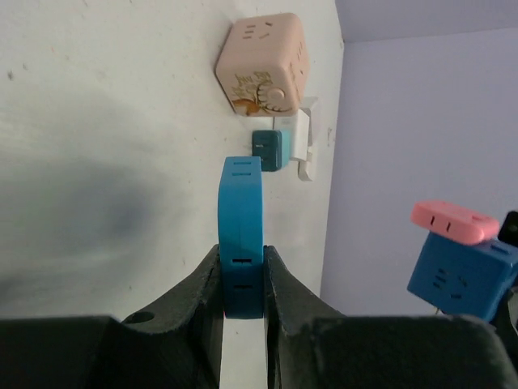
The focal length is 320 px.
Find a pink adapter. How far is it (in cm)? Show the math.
Pixel: (468, 227)
Edge pixels: (413, 209), (496, 236)
Apparent span = sqrt((496 - 413)**2 + (236 - 209)**2) = 87 px
True span ~ 6.7 cm
Distance from the camera = focal length * true span / apparent span = 320 * 6.7 / 87 = 24.6 cm
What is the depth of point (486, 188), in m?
0.717
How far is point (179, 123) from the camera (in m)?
0.203
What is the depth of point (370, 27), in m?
0.773
